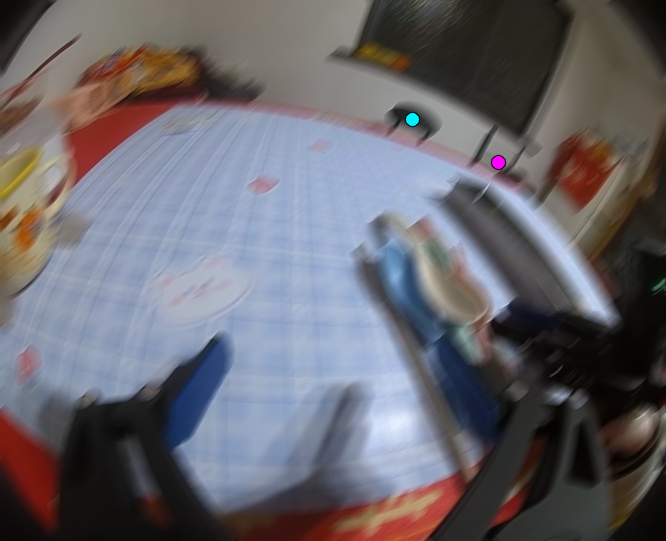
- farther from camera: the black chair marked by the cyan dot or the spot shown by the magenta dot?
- The spot shown by the magenta dot
